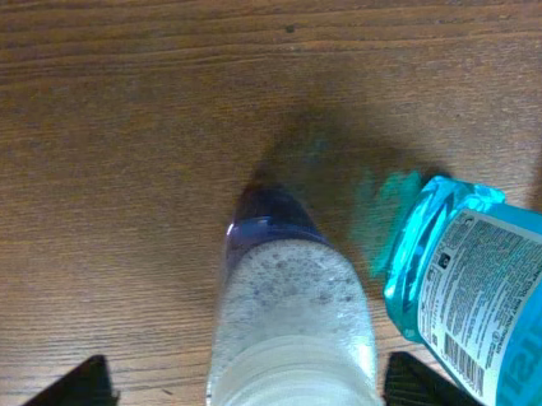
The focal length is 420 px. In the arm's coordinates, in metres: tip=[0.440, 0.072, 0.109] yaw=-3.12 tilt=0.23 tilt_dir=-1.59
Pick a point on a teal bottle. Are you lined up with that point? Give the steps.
Teal bottle: at (523, 292)
Where the gripper would land: (249, 244)
Offset right in the image ≈ 0.078 m
Offset up in the image ≈ 0.011 m (as if seen from straight overhead; perspective puts the point's pixel below the landing spot)
Image right, in the arm's axes = (cos(yaw), sin(yaw)) = (cos(-3.12), sin(-3.12)) = (-1.000, -0.022)
Image up, in the arm's axes = (-sin(yaw), cos(yaw)) = (0.022, -1.000)
Move = offset right × image right + offset up × image up = 0.078 × (-1.000, -0.022) + 0.011 × (0.022, -1.000) = (-0.078, -0.013) m
New position = tip + move = (0.440, 0.072) + (-0.078, -0.013) = (0.362, 0.059) m
Length of the move = √((-0.078)² + (-0.013)²) = 0.079 m
Lined up (within 0.02 m)? 0.079 ≥ 0.02, so no
